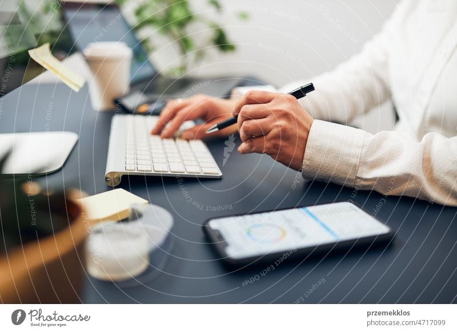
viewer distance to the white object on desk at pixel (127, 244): 48.1 cm
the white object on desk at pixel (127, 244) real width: 5.2 cm
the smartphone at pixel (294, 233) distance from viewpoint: 51.0 cm
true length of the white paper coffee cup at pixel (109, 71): 10.2 cm
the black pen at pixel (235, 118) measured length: 13.9 cm
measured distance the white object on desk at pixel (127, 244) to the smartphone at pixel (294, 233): 15.4 cm
